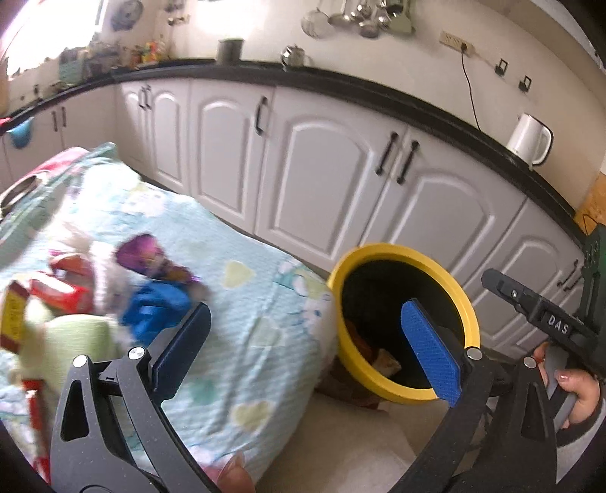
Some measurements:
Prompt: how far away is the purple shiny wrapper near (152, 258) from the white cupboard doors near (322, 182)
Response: 58.5 cm

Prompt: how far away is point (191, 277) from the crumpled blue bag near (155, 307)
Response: 5.9 cm

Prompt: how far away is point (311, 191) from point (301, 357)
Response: 60.7 cm

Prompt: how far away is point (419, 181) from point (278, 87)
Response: 48.0 cm

